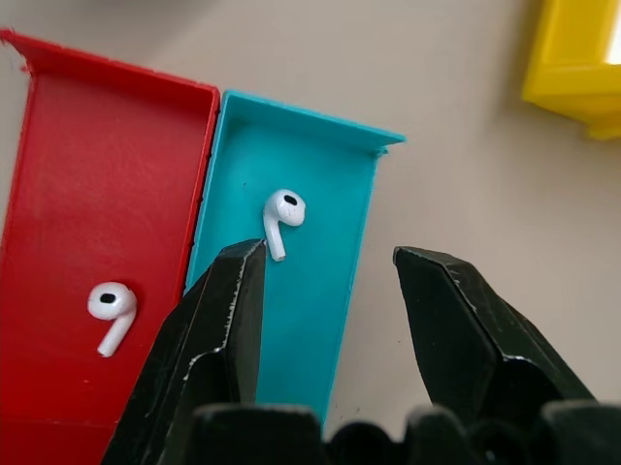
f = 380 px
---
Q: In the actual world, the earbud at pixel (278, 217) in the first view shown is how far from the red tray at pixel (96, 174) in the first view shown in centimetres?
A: 7.5 cm.
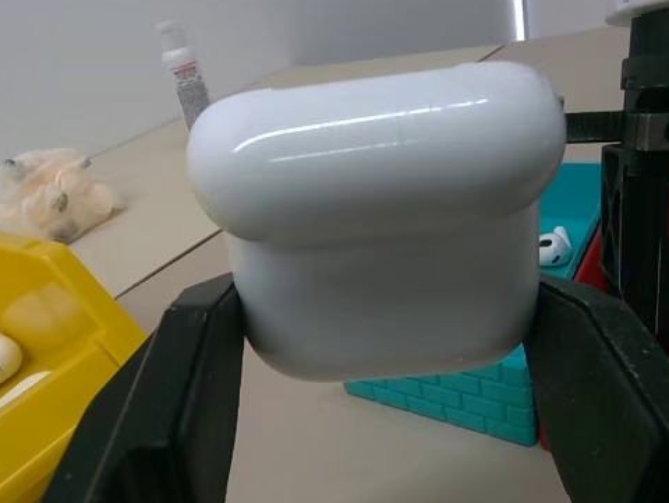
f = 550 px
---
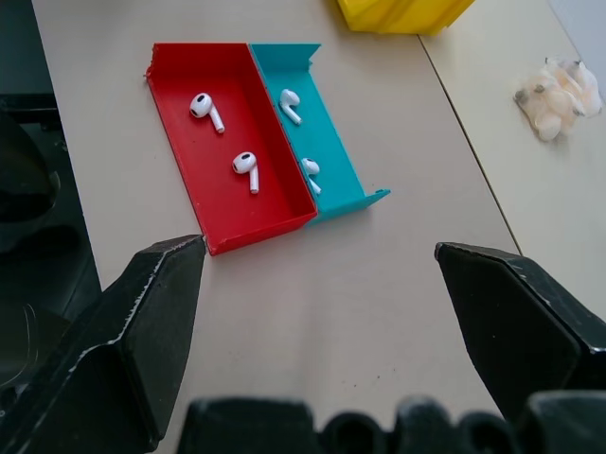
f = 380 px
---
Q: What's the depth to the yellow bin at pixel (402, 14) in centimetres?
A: 39.3 cm.
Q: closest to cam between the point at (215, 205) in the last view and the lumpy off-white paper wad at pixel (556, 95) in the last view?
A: The point at (215, 205) in the last view.
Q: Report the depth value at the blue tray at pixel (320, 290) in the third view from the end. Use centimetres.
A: 17.1 cm.
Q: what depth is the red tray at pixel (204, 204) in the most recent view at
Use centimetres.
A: 26.0 cm.
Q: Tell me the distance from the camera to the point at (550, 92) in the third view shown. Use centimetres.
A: 45.5 cm.
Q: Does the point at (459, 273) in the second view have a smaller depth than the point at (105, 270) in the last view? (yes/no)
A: Yes.
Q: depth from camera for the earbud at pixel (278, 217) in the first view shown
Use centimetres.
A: 16.3 cm.
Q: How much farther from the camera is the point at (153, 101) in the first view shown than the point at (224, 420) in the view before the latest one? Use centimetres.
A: 7.4 cm.
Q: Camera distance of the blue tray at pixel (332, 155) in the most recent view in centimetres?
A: 32.2 cm.
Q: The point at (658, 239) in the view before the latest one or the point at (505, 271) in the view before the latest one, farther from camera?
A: The point at (658, 239) in the view before the latest one.
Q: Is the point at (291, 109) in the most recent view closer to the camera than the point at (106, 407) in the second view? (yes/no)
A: No.
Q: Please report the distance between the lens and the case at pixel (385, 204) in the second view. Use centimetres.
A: 7.1 cm.
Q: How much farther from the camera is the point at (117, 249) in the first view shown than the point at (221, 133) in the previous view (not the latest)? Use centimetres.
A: 8.6 cm.
